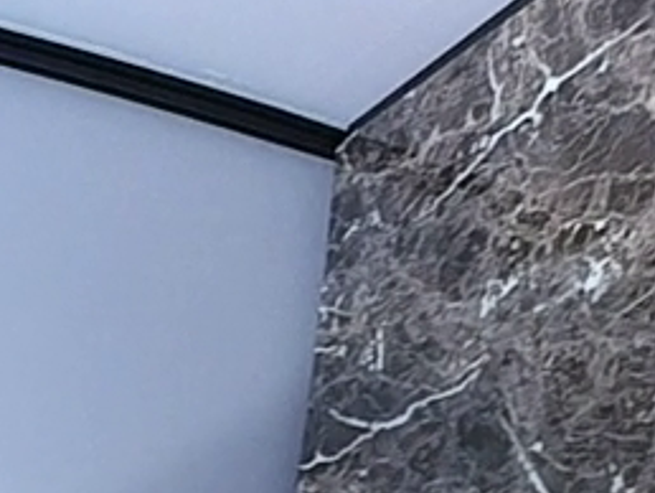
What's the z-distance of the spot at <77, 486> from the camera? 78.3 cm
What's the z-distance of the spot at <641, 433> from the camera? 47.1 cm
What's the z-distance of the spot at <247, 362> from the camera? 89.9 cm
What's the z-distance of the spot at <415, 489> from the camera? 65.3 cm
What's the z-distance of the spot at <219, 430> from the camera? 86.4 cm
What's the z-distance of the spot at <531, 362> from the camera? 57.5 cm
